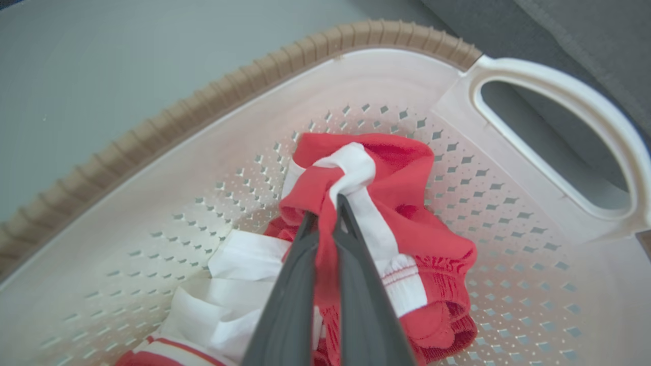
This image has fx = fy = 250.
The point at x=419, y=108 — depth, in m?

0.156 m.

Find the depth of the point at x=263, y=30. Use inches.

10.7 in.

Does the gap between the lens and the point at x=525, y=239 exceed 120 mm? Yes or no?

Yes.

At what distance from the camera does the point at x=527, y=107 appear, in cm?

28.7 cm.

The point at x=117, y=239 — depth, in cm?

11.4 cm.

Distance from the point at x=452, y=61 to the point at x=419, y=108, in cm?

3.2 cm.

